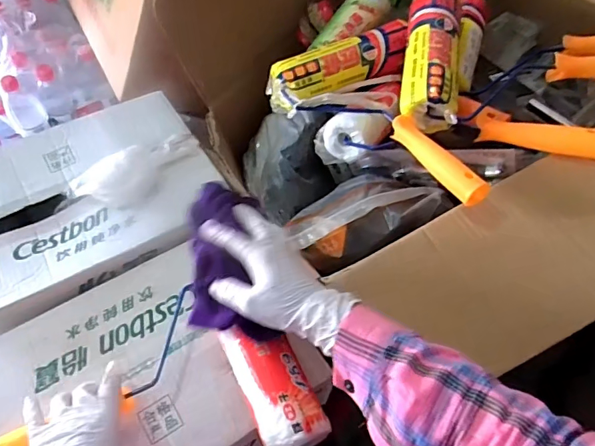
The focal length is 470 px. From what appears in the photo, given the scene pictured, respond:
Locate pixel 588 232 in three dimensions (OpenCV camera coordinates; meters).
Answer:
(0.324, 0.011, 0.538)

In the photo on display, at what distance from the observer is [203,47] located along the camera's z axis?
742 millimetres

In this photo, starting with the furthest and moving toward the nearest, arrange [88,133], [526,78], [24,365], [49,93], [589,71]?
[49,93], [526,78], [88,133], [589,71], [24,365]

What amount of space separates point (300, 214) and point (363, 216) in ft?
0.311

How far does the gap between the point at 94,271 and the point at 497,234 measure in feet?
1.663

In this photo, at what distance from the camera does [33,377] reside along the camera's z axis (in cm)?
51.9

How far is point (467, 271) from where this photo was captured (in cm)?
58.1

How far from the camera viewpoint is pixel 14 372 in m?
0.519

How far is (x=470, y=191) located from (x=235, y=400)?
1.172ft

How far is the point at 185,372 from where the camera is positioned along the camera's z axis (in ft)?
1.751

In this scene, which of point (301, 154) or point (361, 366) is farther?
point (301, 154)

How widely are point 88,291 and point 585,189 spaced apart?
610mm

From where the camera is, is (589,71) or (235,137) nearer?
(589,71)

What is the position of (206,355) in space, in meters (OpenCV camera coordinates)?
(-0.107, 0.156, 0.543)

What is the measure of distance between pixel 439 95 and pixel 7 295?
58.1 cm

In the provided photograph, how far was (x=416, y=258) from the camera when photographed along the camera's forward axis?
1.948ft

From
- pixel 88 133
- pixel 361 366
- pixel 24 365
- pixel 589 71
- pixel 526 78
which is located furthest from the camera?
pixel 526 78

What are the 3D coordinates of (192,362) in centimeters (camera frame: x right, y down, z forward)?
(-12.3, 16.4, 54.0)

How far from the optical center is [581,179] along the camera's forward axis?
1.819ft

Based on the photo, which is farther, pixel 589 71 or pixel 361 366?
pixel 589 71

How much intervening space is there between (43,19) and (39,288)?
0.759m

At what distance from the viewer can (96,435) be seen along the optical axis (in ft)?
1.297

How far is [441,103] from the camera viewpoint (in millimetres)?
589
